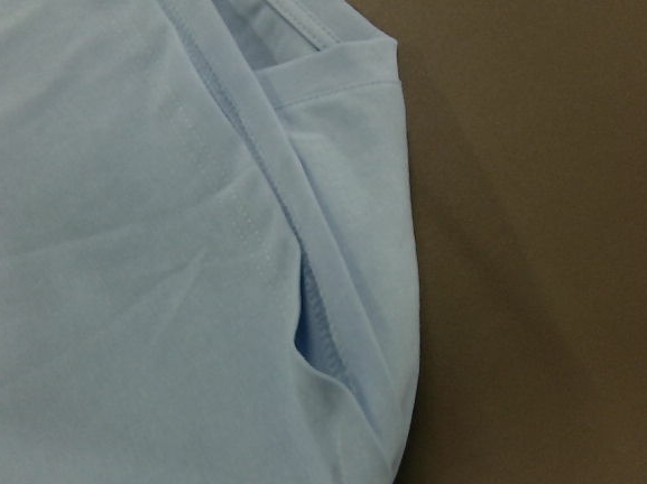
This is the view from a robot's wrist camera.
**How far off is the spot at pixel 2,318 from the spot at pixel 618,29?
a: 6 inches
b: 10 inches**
b

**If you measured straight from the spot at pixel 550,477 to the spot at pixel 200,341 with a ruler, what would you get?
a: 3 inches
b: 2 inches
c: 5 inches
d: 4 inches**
c

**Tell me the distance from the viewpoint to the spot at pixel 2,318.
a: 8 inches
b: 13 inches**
a

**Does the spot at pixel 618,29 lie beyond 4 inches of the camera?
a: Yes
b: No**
a

